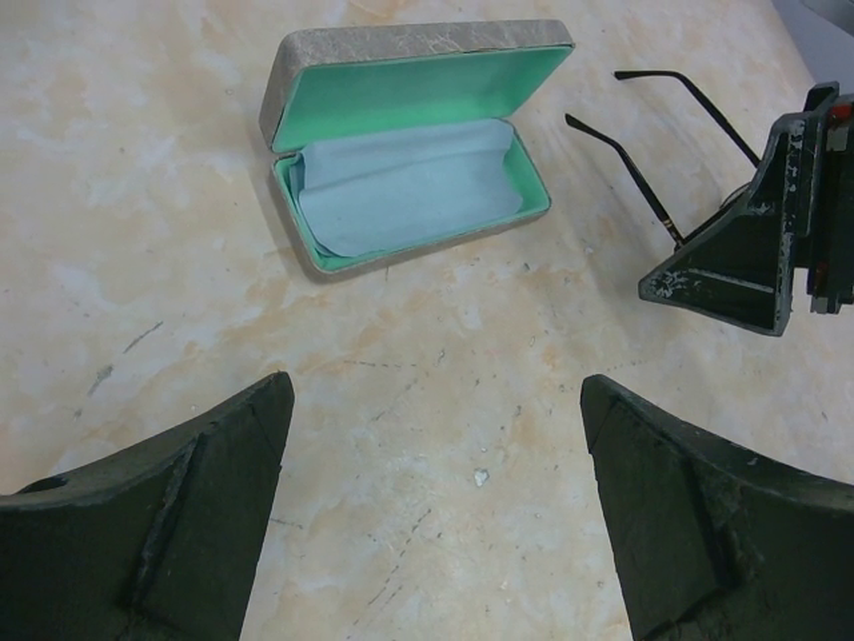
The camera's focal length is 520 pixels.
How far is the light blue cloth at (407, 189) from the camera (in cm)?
27.6
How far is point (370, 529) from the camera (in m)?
0.23
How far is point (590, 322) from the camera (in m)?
0.33
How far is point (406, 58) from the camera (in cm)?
21.7
